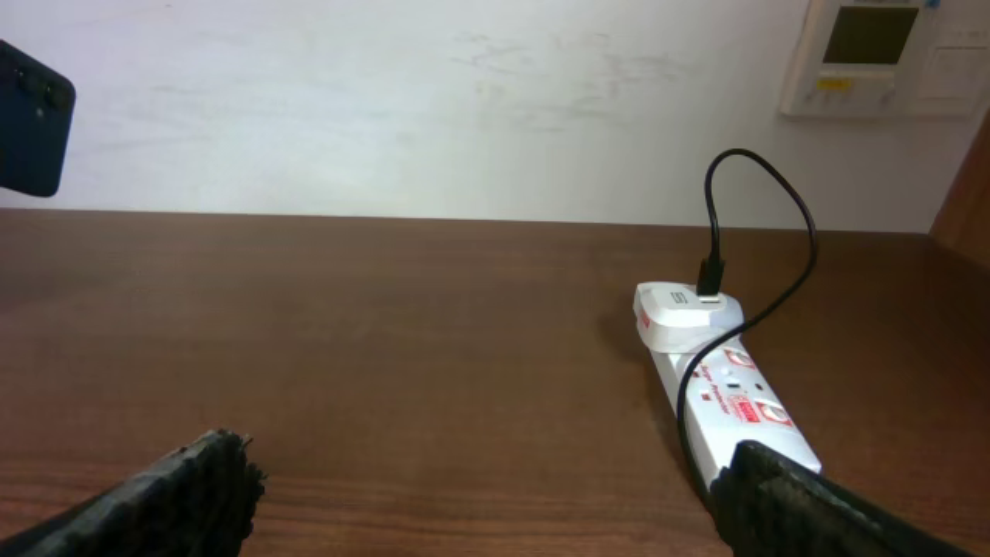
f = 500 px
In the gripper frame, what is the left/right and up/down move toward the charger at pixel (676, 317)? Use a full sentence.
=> To line the gripper up with the charger at pixel (676, 317) in its own frame, it should move 128 millimetres to the right and 100 millimetres down.
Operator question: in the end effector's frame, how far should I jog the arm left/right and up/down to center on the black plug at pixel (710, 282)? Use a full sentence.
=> To line the gripper up with the black plug at pixel (710, 282) in its own frame, it should move 157 millimetres to the right and 82 millimetres down.
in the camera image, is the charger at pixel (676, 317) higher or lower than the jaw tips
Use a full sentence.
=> In the camera image, the charger at pixel (676, 317) appears higher than the jaw tips.
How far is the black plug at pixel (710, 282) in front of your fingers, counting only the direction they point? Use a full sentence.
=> The approach depth from the fingertips to the black plug at pixel (710, 282) is about 256 millimetres.
